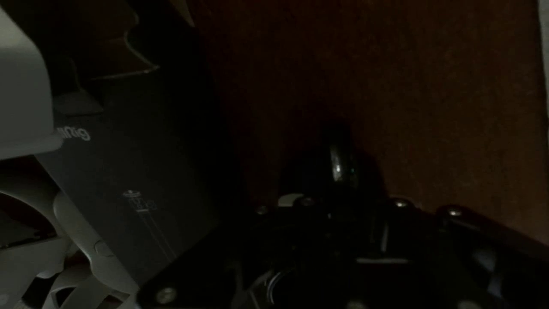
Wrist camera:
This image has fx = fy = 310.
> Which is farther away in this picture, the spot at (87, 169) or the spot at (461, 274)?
The spot at (87, 169).
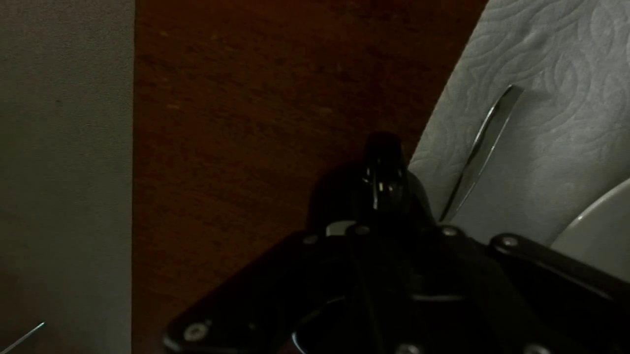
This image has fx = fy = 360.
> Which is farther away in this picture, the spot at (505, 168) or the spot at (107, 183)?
The spot at (107, 183).
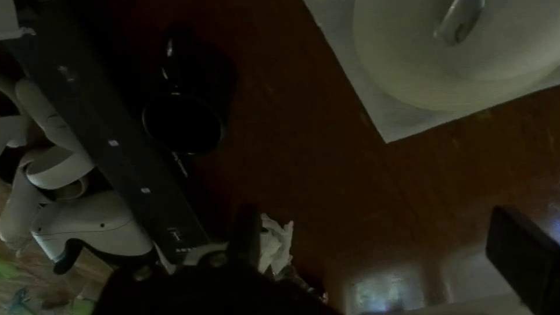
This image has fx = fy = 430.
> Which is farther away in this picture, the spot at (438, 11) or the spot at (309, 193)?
The spot at (309, 193).
